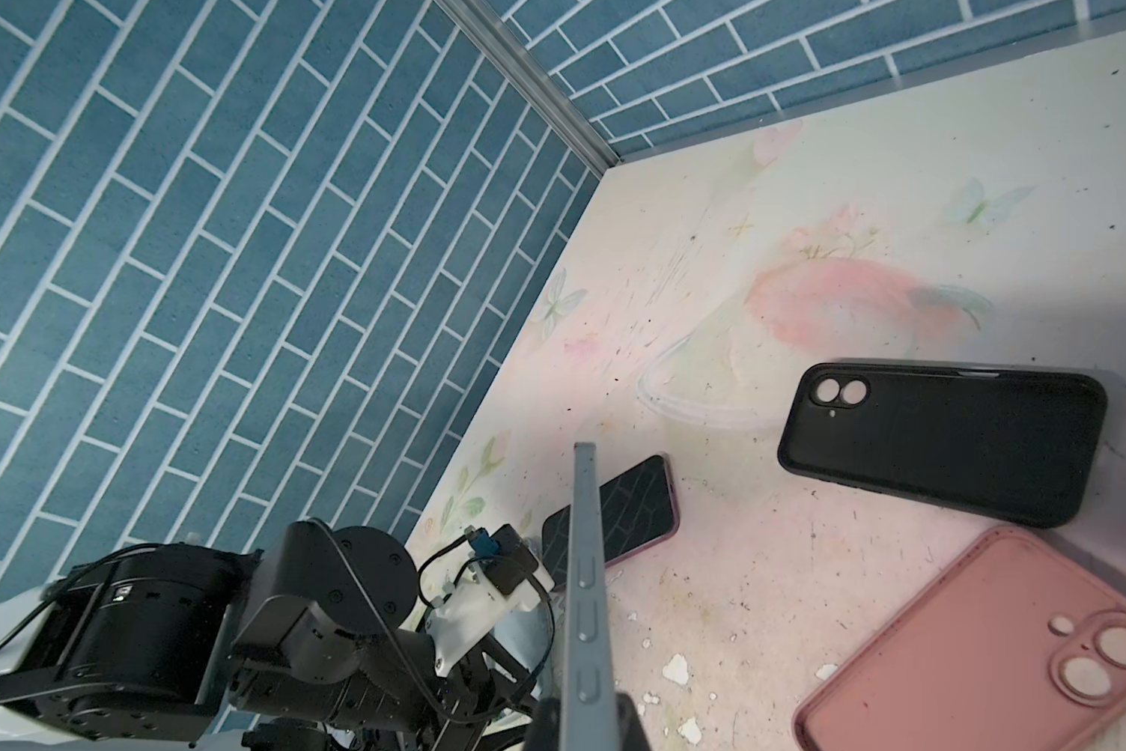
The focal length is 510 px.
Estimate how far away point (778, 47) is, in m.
0.484
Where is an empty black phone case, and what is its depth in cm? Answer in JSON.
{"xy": [937, 445], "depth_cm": 28.4}
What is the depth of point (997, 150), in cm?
33.4
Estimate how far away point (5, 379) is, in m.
0.519
